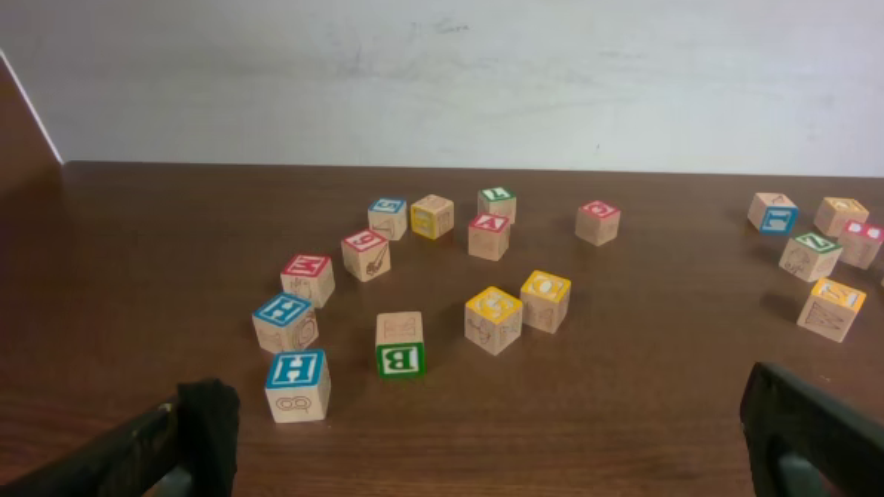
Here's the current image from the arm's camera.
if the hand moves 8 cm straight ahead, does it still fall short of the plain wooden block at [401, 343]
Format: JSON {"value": true}
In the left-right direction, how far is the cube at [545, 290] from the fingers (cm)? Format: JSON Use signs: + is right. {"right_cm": 5.1}
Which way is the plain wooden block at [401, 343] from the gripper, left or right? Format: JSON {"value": "left"}
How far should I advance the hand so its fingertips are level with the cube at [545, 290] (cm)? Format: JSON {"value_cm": 22.5}
